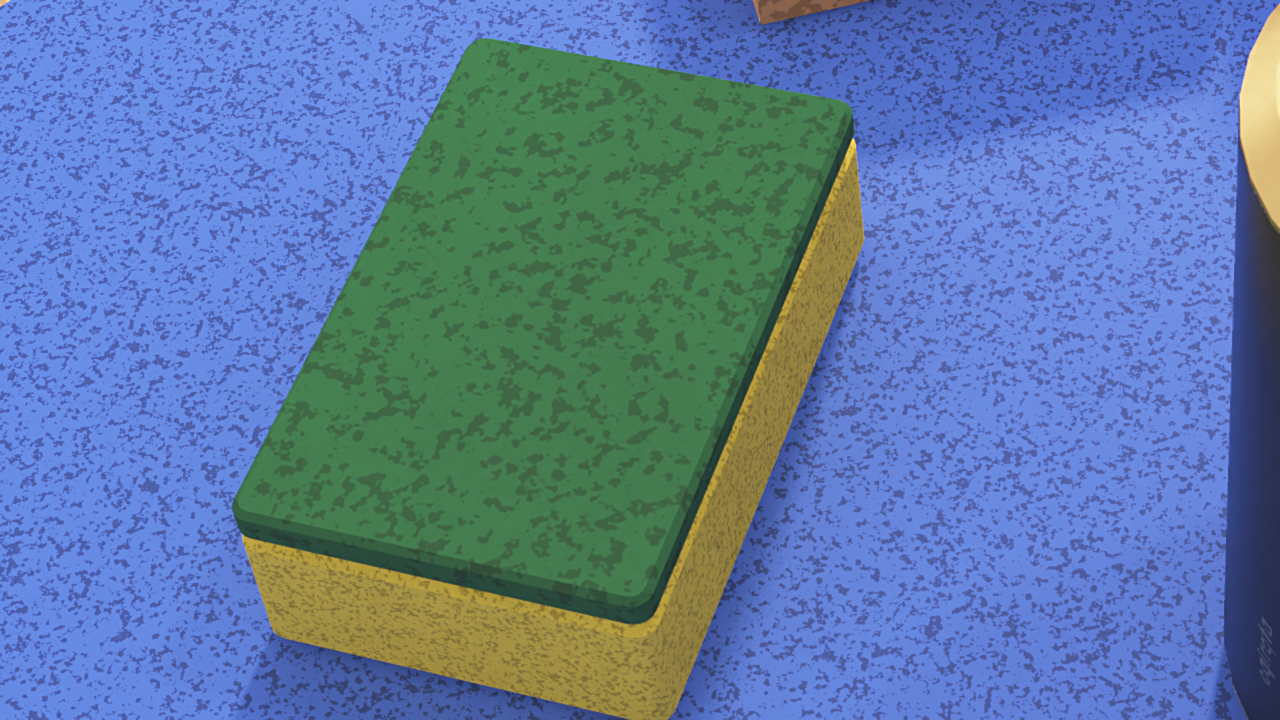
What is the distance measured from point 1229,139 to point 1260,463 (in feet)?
0.415

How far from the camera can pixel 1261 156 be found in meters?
0.389

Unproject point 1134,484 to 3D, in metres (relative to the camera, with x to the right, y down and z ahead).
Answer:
(0.071, 0.018, 0.496)

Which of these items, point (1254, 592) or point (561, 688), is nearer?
point (1254, 592)

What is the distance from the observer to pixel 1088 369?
1.675 ft

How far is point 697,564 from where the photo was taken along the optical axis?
47.4 centimetres

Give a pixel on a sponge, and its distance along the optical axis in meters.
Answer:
(558,378), 0.480 meters

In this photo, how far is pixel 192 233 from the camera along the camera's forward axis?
548 millimetres

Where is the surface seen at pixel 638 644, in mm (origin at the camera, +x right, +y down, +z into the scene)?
(0, 38, 462)

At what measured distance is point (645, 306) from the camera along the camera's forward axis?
1.598ft

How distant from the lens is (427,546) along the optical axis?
0.464 metres

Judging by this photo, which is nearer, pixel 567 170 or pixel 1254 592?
pixel 1254 592

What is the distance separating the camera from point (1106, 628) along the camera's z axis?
18.94 inches

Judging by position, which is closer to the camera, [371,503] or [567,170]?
[371,503]

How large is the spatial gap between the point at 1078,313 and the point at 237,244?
0.132 meters

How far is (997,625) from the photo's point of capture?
483mm

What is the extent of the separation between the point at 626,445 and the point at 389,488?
0.033 m
